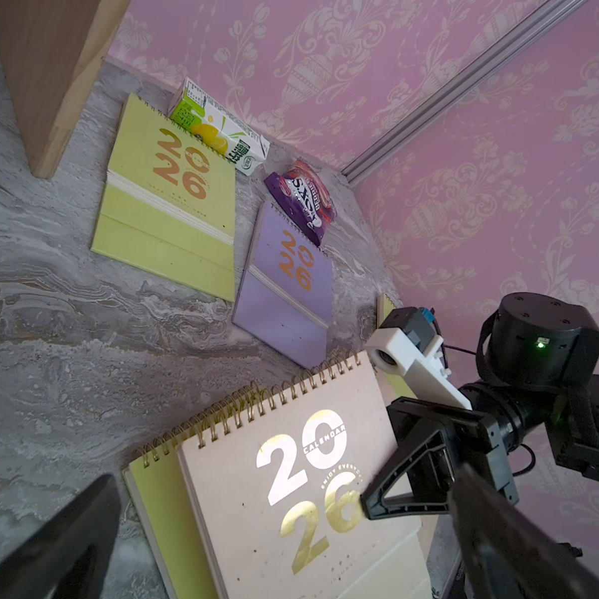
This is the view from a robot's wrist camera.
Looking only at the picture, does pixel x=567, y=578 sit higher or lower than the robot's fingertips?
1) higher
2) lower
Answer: 2
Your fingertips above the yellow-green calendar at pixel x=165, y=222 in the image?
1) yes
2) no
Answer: 2
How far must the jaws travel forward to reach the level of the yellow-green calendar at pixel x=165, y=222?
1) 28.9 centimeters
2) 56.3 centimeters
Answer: 1
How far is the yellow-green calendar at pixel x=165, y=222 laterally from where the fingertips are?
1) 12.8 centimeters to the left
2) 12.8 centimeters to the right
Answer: 1
